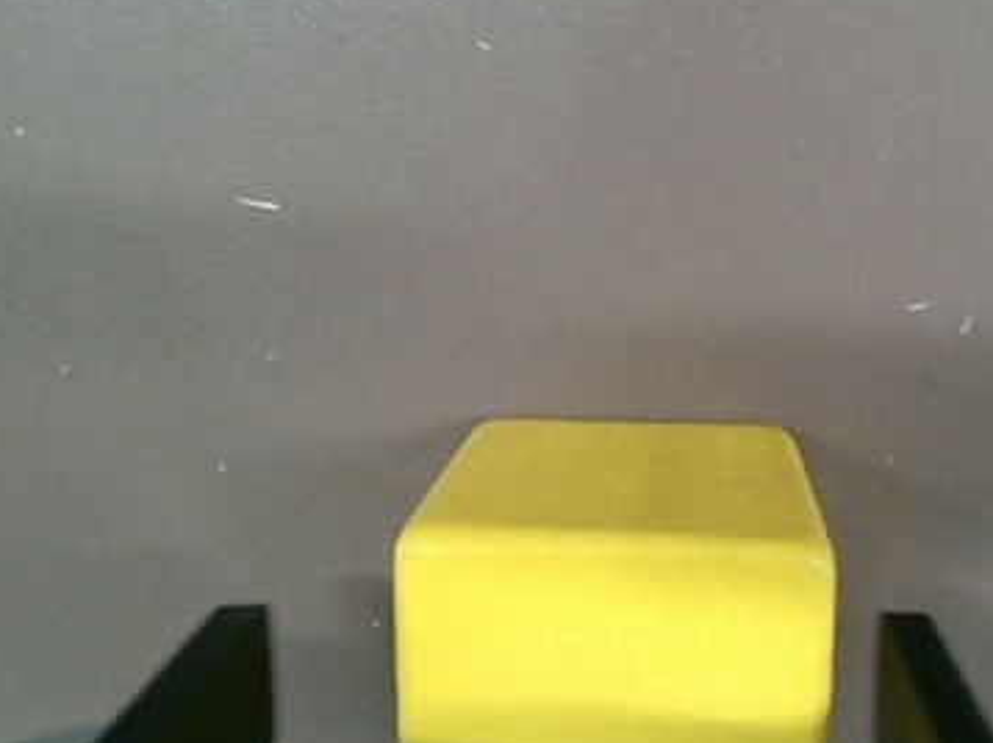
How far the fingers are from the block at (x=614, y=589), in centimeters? 6.0 cm away.
